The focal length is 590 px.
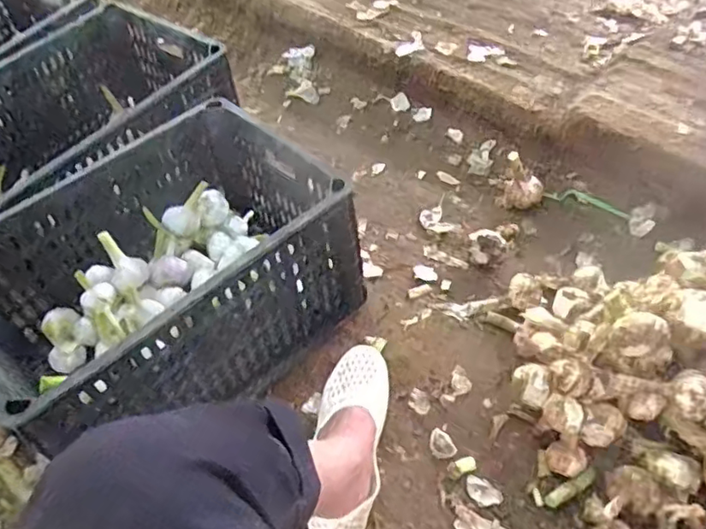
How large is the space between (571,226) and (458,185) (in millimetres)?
191

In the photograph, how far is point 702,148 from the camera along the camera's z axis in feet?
2.84

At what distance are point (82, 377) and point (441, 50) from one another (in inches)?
31.94

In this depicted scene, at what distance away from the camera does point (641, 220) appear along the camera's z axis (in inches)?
35.59

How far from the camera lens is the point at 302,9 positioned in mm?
1191

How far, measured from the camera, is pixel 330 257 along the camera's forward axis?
2.449ft

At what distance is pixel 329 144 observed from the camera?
3.559ft

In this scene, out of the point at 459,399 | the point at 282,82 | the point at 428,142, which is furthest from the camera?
the point at 282,82

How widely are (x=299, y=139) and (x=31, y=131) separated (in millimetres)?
465

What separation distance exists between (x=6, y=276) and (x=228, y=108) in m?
0.36

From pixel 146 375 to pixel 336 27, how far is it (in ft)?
2.60

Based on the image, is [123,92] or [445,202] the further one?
[123,92]

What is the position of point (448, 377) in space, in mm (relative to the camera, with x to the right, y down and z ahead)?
(125, 148, 783)

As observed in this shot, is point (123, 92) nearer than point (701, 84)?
No

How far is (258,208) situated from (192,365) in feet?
1.07

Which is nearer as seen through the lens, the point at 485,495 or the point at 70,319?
the point at 485,495

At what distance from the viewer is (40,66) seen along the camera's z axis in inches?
39.36

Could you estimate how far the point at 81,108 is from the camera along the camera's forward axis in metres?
1.09

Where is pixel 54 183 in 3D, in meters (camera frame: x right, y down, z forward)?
(-0.384, -0.105, 0.752)

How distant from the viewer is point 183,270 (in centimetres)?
80.5

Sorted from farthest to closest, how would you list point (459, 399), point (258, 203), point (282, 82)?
point (282, 82) → point (258, 203) → point (459, 399)

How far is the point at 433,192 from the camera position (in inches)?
39.27

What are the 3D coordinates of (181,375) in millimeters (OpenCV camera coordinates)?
(-194, 126, 666)
